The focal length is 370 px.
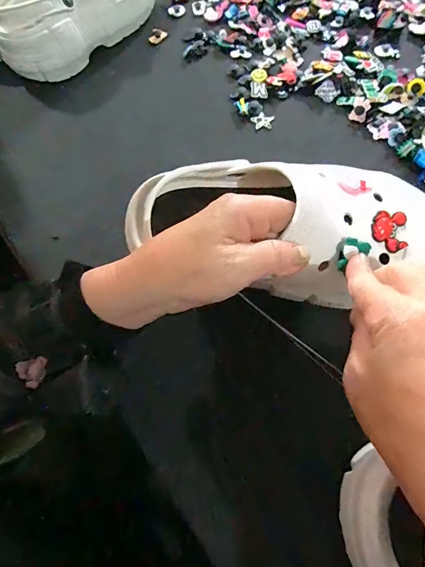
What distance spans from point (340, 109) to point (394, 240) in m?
0.254

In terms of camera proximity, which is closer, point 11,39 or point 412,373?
point 412,373

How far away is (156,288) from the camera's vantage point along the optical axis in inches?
8.45

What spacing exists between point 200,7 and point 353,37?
0.238 m

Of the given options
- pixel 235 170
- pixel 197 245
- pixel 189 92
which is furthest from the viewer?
pixel 189 92

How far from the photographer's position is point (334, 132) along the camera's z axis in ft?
1.364

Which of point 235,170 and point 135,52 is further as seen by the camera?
point 135,52

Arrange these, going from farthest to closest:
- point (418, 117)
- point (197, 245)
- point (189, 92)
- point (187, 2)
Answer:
point (187, 2), point (189, 92), point (418, 117), point (197, 245)

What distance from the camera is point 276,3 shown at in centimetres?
51.6

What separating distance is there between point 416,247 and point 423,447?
0.479 feet

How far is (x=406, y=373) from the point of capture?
0.536 feet

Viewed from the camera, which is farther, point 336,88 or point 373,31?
point 373,31

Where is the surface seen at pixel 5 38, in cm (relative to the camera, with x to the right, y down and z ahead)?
(-24.6, -29.3, 41.0)

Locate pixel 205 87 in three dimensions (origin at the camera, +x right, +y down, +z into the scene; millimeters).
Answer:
(-10, -269, 474)

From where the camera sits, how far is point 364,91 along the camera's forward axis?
42.9cm

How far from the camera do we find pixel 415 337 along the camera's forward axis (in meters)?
0.166

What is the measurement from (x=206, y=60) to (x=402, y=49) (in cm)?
27.2

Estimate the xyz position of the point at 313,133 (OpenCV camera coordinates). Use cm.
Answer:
(12.0, -17.9, 41.7)

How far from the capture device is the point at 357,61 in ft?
1.504

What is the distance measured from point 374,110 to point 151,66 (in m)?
0.304

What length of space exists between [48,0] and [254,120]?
28.5cm

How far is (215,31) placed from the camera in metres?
0.498

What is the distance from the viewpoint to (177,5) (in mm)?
533
